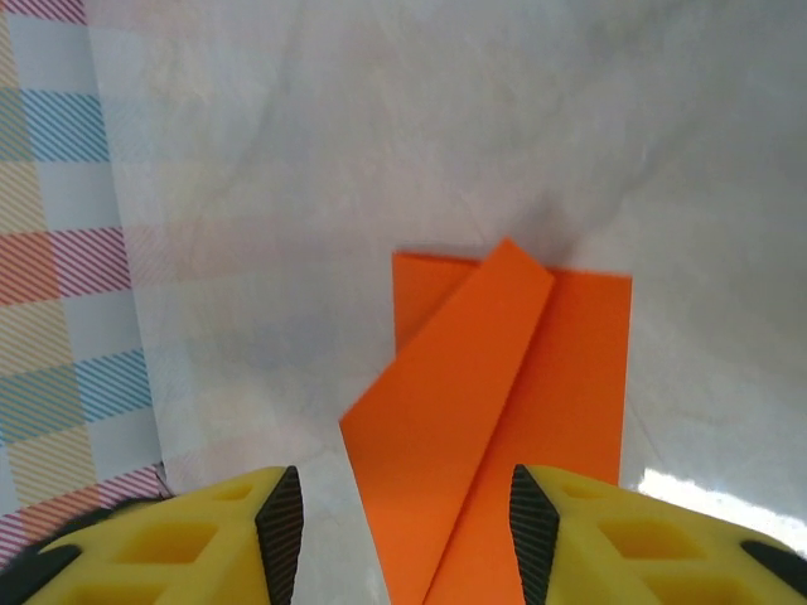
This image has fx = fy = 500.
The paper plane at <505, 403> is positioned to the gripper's right.
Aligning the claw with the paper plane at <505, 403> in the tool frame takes 0.034 m to the right and 0.030 m down.
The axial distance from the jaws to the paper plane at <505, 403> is 0.066 m.
